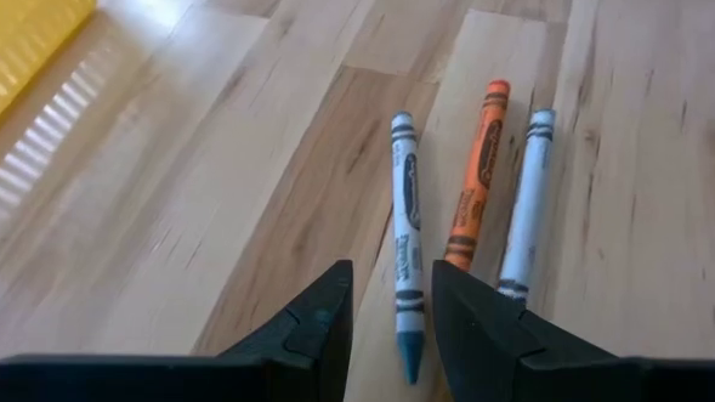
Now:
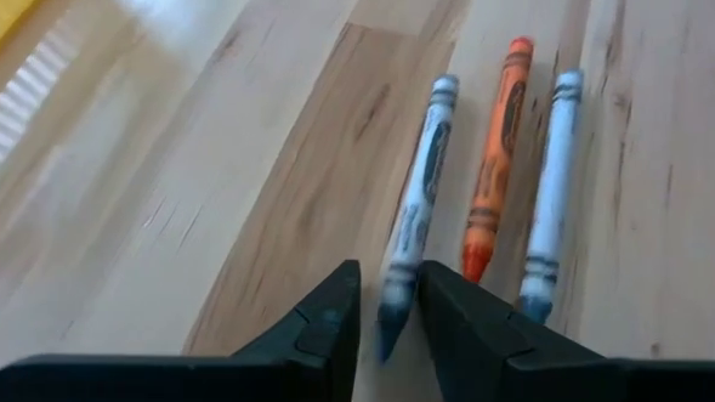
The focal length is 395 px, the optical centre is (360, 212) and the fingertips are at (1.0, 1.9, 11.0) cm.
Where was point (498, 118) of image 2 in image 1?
[475, 153]
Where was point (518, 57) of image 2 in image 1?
[496, 97]
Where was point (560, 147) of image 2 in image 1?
[532, 180]
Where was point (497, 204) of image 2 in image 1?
[473, 232]
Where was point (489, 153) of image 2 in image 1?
[468, 185]
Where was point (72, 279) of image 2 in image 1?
[88, 297]
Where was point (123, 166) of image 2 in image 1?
[136, 195]
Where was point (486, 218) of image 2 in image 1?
[462, 245]
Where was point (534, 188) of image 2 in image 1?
[509, 218]
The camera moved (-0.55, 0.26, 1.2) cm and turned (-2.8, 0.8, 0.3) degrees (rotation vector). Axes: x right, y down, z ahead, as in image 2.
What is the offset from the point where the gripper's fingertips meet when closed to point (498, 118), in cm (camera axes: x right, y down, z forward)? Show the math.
Same point in image 1: (475, 153)
Lens distortion: small
With the camera's turn undone = (475, 153) rotated by (2.8, -0.8, -0.3) degrees = (470, 133)
Parallax in x = 470 - 498 = -28 px
Pixels from centre = 470 - 360 = 110 px
Depth = (focal length · move right - pixels from centre · move ahead) / parallax = (395 · (-0.55) - 110 · 1.2) / (-28) = (-217.25 - 132) / (-28) = -349.25 / (-28) = 12.5 cm
Right of the camera = (x - centre x) · depth / focal length = (498 - 360) · 12.5 / 395 = 4.4 cm
Down from the camera = (y - centre y) · depth / focal length = (118 - 212) · 12.5 / 395 = -3.0 cm
Offset = (right, down, depth) - fingertips = (4.4, -3.0, 12.5) - (1.0, 1.9, 11.0) = (3.4, -4.9, 1.5) cm
Between the fingers? no
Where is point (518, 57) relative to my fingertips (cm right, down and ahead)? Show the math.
Same point in image 1: (496, 97)
Lens distortion: small
With the camera's turn undone = (496, 97) rotated by (2.8, -0.8, -0.3) degrees = (491, 76)
Parallax in x = 491 - 518 = -27 px
Pixels from centre = 491 - 360 = 131 px
Depth = (focal length · move right - pixels from centre · move ahead) / parallax = (395 · (-0.55) - 131 · 1.2) / (-27) = (-217.25 - 157.2) / (-27) = -374.45 / (-27) = 13.9 cm
Right of the camera = (x - centre x) · depth / focal length = (518 - 360) · 13.9 / 395 = 5.6 cm
Down from the camera = (y - centre y) · depth / focal length = (57 - 212) · 13.9 / 395 = -5.5 cm
Offset = (right, down, depth) - fingertips = (5.6, -5.5, 13.9) - (1.0, 1.9, 11.0) = (4.6, -7.4, 2.9) cm
Between the fingers? no
